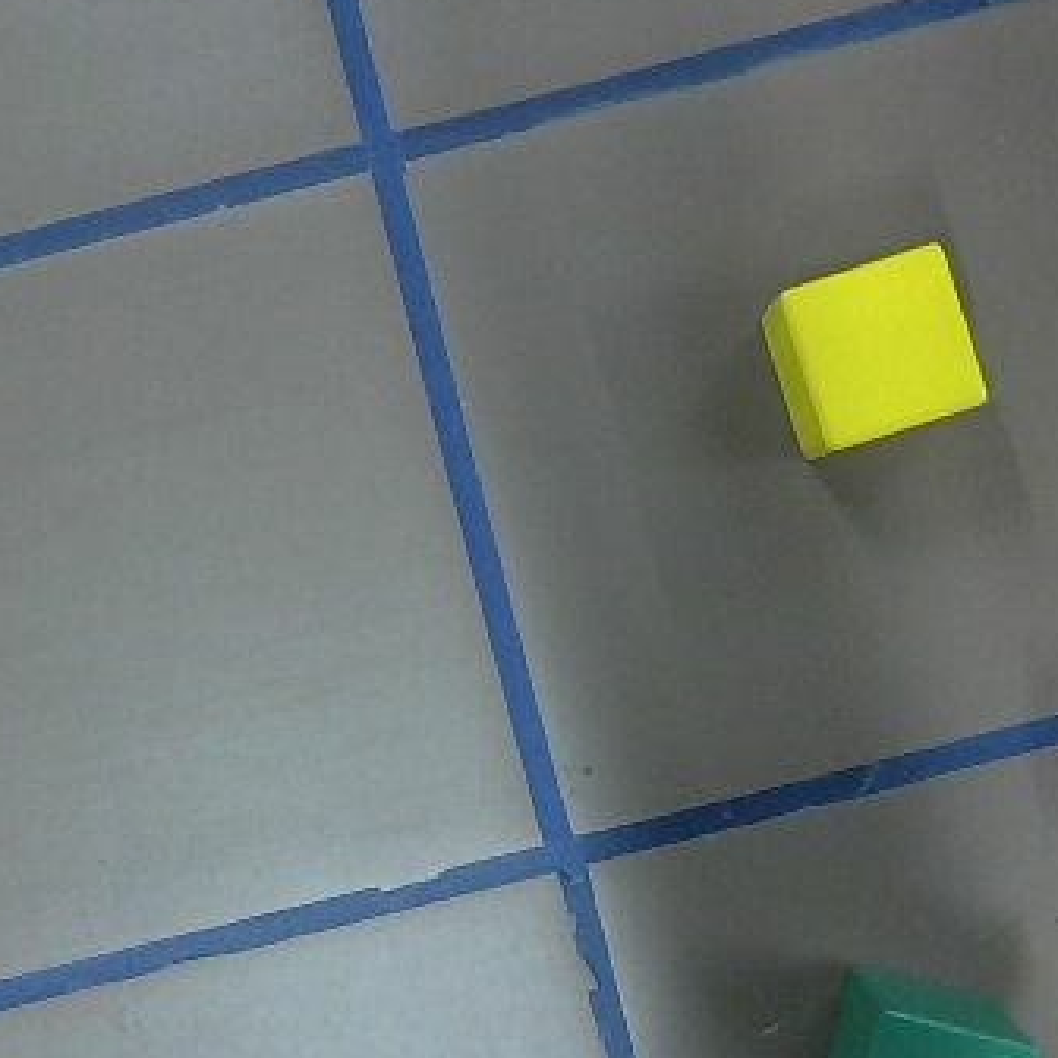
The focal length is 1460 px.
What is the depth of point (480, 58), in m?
0.471
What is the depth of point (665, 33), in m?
0.469
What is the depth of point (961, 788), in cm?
48.0
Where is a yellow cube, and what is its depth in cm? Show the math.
Location: (873, 341)
Opposite edges: (781, 380), (964, 321)
Apparent size = √((964 - 781)² + (380 - 321)²) = 192 px
Physical size ≈ 5.5 cm
Depth = focal length × physical size / apparent size = 1460 × 5.5 / 192 = 41.8 cm
